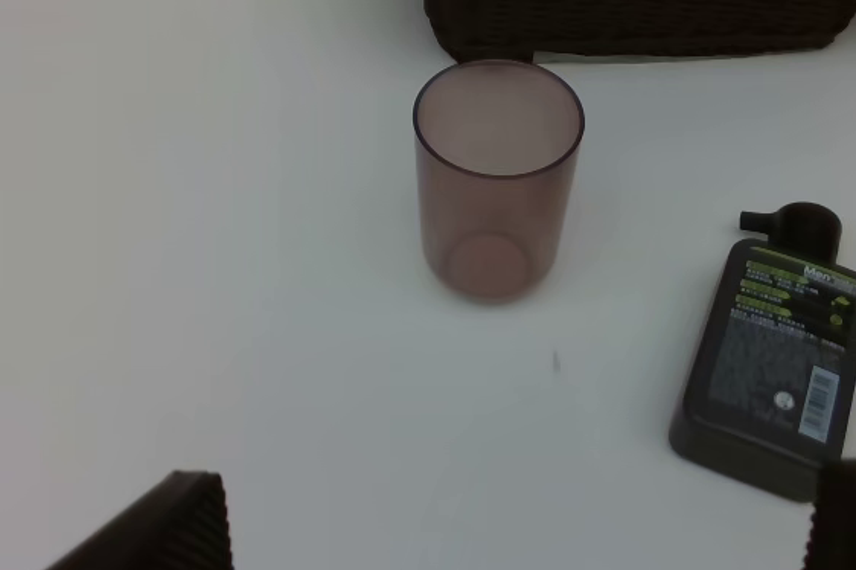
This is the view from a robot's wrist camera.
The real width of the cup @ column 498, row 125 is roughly 2.4 inches.
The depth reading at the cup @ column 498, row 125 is 16.3 inches.
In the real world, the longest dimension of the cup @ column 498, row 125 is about 4.2 inches.
